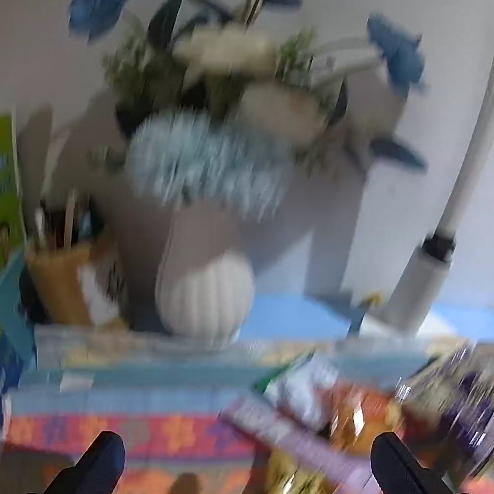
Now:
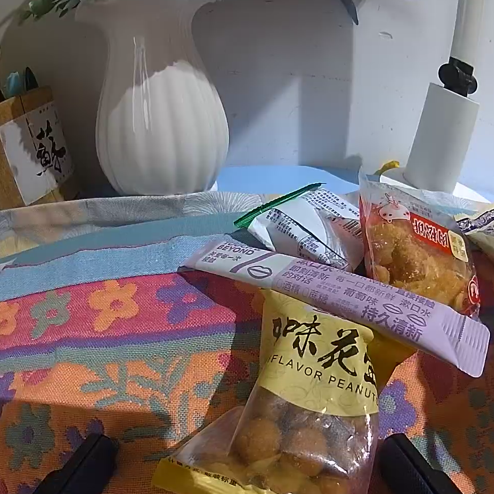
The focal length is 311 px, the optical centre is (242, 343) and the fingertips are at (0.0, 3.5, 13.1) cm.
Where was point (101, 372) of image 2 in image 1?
[178, 478]
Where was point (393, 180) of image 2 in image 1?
[373, 318]
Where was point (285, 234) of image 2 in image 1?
[287, 399]
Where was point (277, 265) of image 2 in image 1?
[280, 432]
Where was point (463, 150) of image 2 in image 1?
[433, 298]
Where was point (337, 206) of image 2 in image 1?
[321, 376]
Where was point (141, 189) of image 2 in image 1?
[190, 336]
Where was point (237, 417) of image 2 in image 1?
out of view
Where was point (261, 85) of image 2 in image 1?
[283, 235]
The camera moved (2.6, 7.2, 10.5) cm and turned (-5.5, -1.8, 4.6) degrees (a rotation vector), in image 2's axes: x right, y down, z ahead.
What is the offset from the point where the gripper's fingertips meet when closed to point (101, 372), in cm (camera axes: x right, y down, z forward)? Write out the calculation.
In image 1: (178, 478)
Lens distortion: significant, but it mostly cancels in the depth
Without the rotation = (178, 478) rotated by (5.5, 1.8, -4.6) degrees = (200, 447)
Disparity in x = 200 - 101 = 99 px
Pixels from centre = 200 - 242 = -42 px
Depth = (focal length * move right - pixels from centre * move ahead) / disparity = (311 * 2.6 - (-42) * 10.5) / 99 = (808.6 - (-441)) / 99 = 1249.6 / 99 = 12.6 cm
Right of the camera: about -6.2 cm
Down from the camera: about 1.2 cm
Offset = (right, down, depth) - fingertips = (-6.2, 1.2, 12.6) - (0.0, 3.5, 13.1) = (-6.2, -2.3, -0.5) cm
Between the fingers? no
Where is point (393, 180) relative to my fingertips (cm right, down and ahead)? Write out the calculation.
In image 1: (373, 318)
Lens distortion: too large to triangulate
Depth by eye: about 22.0 cm
Right of the camera: about 13.1 cm
Down from the camera: about -14.2 cm
Offset = (right, down, depth) - fingertips = (13.1, -14.2, 22.0) - (0.0, 3.5, 13.1) = (13.1, -17.7, 8.9) cm
Between the fingers? no
